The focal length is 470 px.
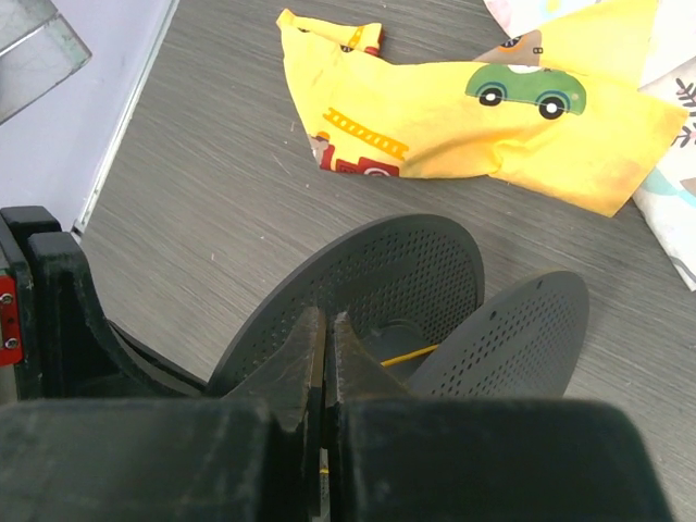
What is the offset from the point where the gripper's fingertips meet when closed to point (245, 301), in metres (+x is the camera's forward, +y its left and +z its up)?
(0.347, 0.102, -0.023)

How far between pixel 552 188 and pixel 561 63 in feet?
0.301

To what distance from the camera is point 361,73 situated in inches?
17.16

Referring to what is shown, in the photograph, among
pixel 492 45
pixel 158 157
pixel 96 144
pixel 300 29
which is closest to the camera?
pixel 492 45

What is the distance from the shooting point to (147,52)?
60.3cm

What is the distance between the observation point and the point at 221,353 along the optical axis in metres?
0.504

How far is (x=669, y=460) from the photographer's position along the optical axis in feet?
1.070

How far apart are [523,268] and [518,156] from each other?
88 mm

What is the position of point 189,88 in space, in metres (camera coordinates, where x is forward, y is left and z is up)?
(0.560, 0.190, 0.207)

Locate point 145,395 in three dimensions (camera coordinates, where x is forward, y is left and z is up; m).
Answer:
(0.135, 0.059, -0.039)

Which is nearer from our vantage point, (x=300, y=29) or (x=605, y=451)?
(x=605, y=451)

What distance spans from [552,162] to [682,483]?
24.0 cm

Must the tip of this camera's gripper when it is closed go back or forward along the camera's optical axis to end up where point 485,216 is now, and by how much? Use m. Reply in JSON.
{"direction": "forward", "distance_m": 0.246}

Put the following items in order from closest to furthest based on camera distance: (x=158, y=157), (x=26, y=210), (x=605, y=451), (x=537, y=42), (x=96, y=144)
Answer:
(x=605, y=451), (x=26, y=210), (x=537, y=42), (x=158, y=157), (x=96, y=144)

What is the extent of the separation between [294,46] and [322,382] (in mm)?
434

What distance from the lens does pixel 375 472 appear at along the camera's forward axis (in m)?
0.032

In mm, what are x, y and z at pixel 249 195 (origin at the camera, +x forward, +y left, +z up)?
(506, 106, 71)

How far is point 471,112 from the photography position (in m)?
0.374

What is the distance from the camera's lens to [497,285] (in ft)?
1.271

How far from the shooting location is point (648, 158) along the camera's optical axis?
0.317 m

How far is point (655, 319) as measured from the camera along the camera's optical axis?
0.338 m

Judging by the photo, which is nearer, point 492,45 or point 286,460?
point 286,460

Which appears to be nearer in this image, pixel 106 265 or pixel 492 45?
pixel 492 45

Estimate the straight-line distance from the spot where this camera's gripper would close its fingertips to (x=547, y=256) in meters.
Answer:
0.278

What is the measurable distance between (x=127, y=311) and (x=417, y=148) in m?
0.408

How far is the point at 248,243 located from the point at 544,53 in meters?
0.322

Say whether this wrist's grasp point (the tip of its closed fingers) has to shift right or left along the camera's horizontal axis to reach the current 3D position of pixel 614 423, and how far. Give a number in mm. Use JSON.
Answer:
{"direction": "right", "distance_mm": 26}
